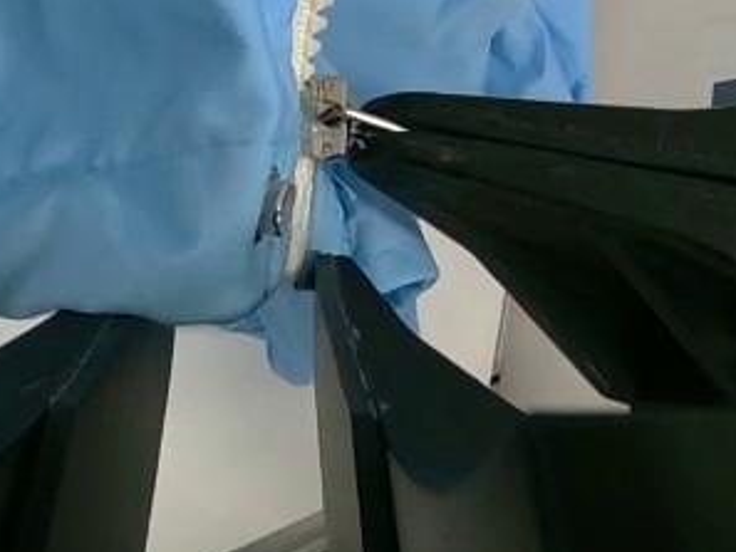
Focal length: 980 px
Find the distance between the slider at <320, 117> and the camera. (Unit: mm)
139 mm
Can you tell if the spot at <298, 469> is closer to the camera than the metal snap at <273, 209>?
no
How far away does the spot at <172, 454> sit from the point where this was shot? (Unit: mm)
412 mm
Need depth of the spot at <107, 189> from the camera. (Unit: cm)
11.9 cm
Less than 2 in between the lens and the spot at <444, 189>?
no
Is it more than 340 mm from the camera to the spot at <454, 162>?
no
